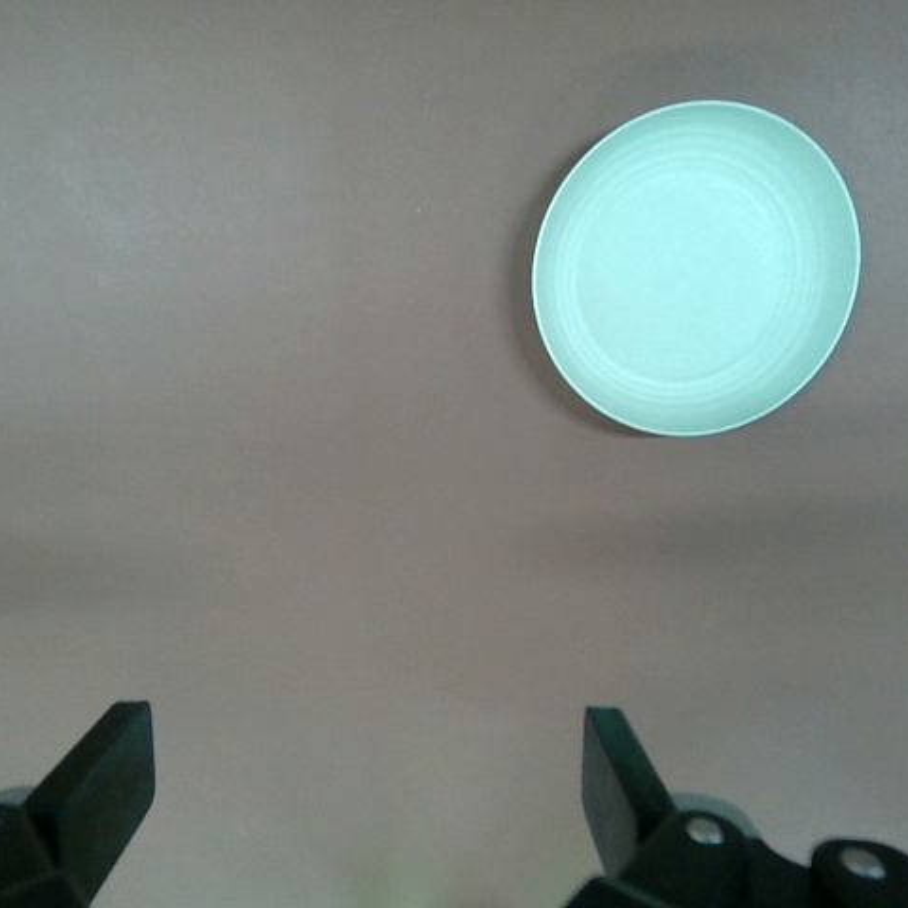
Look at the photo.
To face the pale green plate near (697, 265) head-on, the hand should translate 0.207 meters right and 0.153 meters up.
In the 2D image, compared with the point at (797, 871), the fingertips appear higher.
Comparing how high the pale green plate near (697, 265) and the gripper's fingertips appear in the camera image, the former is higher.
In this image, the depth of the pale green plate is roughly 0.512 meters.
